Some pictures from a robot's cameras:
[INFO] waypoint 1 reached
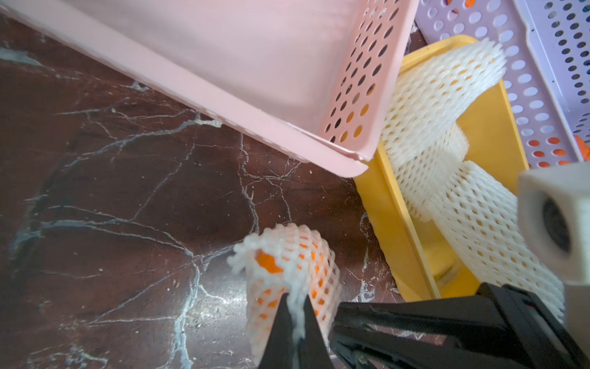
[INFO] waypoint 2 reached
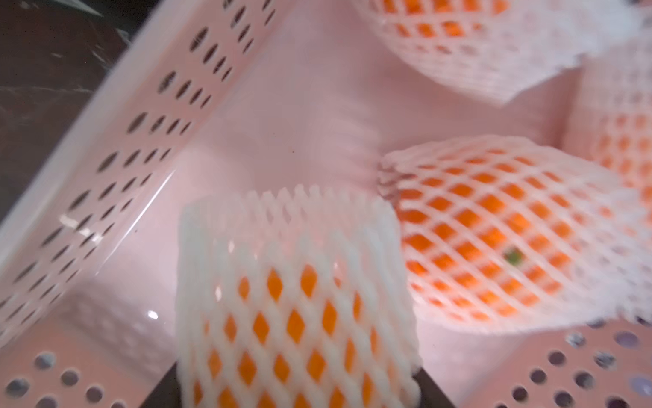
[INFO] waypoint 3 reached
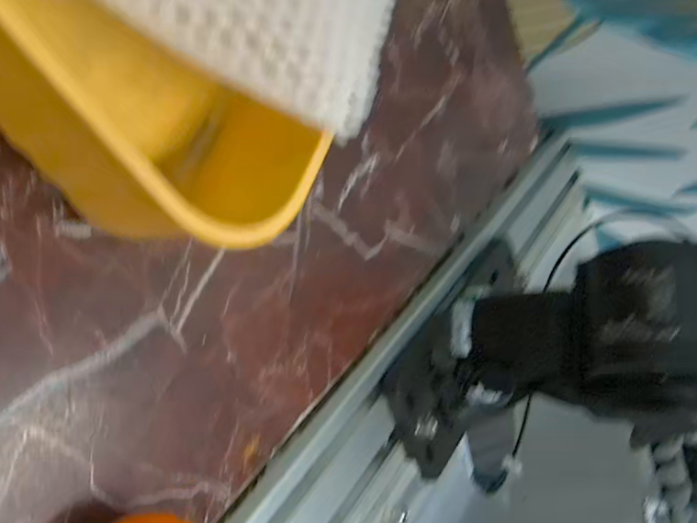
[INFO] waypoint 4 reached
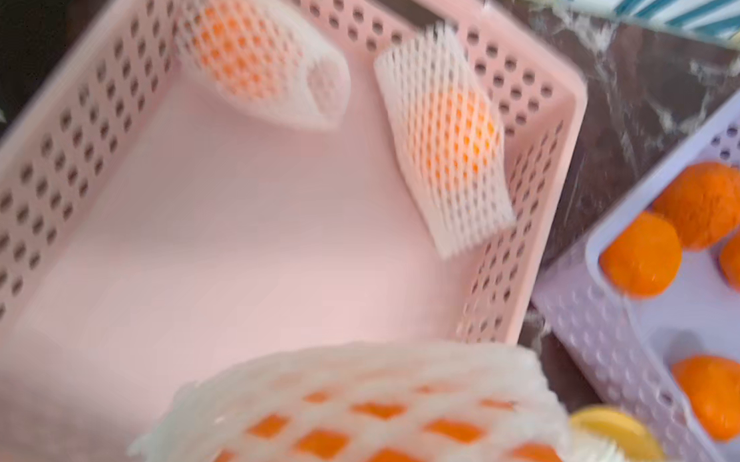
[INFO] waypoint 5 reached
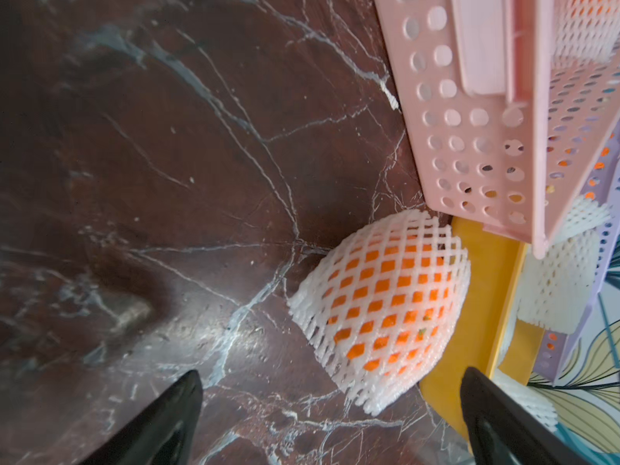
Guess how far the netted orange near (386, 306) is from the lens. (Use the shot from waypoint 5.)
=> Approximately 11.6 centimetres.
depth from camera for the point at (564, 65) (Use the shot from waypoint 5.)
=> It's about 24.3 centimetres away.
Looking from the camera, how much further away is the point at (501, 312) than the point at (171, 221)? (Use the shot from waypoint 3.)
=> Looks like 25.2 centimetres.
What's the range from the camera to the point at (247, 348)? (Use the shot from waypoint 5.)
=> It's about 14.4 centimetres away.
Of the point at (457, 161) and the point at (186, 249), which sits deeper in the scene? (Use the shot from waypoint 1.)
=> I think the point at (457, 161).
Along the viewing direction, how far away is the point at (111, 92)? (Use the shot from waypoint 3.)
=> That's 23.6 centimetres.
